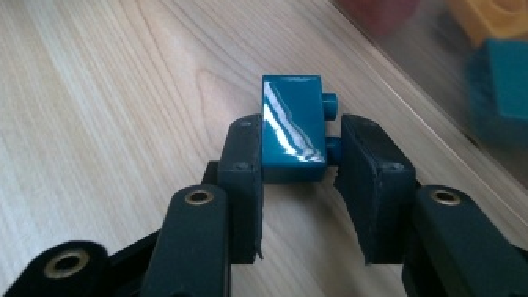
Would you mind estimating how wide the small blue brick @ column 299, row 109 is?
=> 0.016 metres
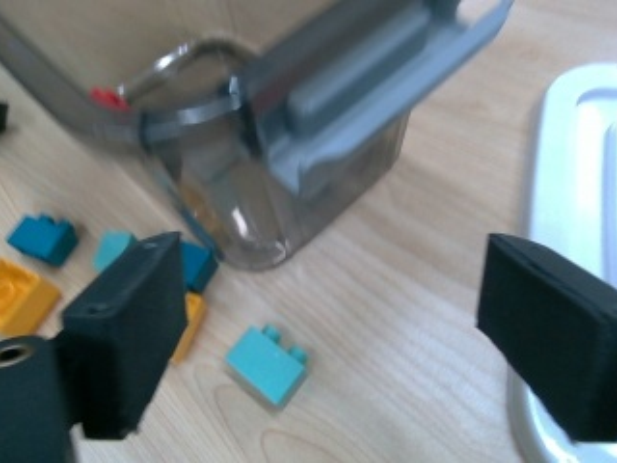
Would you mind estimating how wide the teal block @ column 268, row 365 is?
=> 0.020 metres
